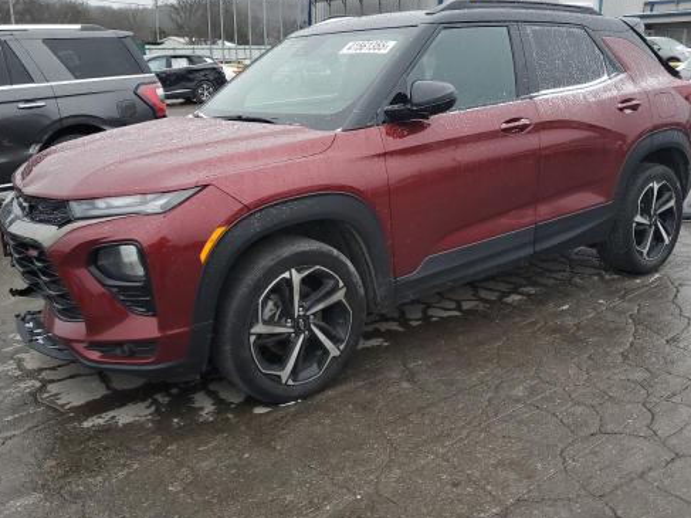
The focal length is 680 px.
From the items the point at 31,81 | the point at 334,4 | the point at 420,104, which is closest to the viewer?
the point at 420,104

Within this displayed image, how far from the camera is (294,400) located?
3.16 metres

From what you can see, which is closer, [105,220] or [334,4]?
[105,220]

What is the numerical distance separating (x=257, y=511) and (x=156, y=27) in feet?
158

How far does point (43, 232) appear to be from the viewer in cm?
281

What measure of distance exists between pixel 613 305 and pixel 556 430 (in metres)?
1.67

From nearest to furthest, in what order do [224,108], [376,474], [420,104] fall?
[376,474]
[420,104]
[224,108]

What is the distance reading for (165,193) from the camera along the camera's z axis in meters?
2.67

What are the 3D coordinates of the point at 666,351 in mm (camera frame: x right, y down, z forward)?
(1688, 483, 3709)

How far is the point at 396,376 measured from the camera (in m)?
3.43

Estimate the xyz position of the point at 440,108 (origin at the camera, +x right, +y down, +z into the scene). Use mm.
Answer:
(460, -731, 3300)

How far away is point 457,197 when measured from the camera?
3532mm

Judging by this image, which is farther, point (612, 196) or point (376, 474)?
point (612, 196)

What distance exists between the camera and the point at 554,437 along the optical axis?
9.51 feet

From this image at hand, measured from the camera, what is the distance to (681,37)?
3536 cm

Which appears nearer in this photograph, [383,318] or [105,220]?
[105,220]

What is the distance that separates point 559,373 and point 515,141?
1261mm

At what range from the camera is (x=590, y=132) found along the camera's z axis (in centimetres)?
417

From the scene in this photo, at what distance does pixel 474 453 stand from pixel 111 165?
1927 mm

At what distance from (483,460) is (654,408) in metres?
0.93

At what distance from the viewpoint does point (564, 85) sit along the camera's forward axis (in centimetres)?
410

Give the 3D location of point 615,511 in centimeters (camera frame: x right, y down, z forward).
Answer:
(93, 88, 246)

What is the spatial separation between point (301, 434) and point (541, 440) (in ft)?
3.26
